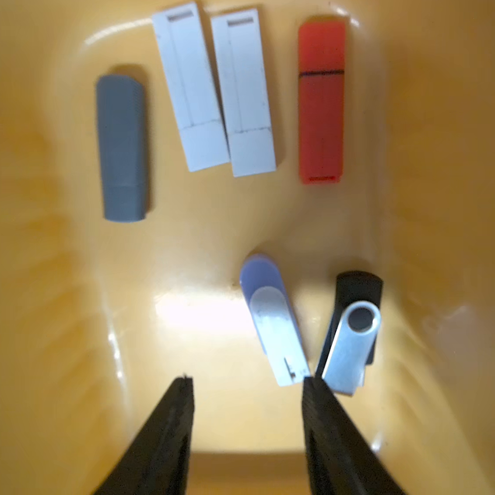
The gripper is lined up with the orange-red drive located at (320,34) once it moves 2.9 cm to the right and 9.8 cm up.
The forward distance from the fingertips along the gripper's pointing direction to the orange-red drive located at (320,34) is 6.0 cm.
